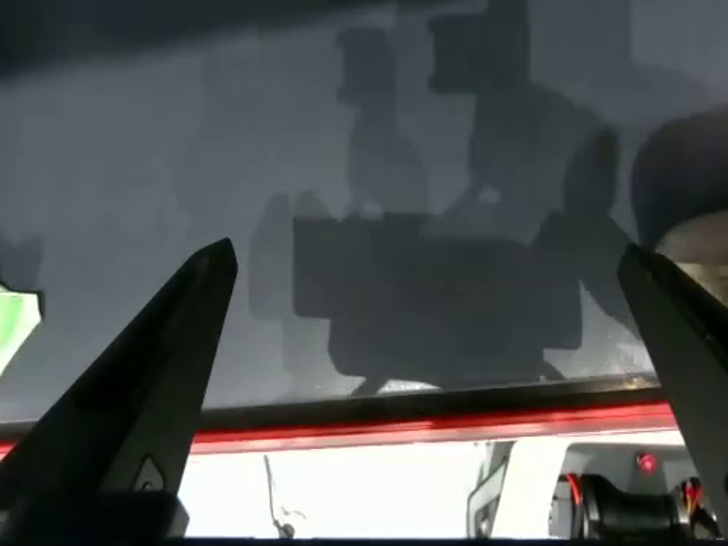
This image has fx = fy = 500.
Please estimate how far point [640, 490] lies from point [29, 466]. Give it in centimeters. 92.0 cm
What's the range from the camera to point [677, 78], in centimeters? 15.5 cm
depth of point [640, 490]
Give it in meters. 0.777 m
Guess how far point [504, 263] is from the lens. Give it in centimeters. 16.6 cm
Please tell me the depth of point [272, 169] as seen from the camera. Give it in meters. 0.182 m
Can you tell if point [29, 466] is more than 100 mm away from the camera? no
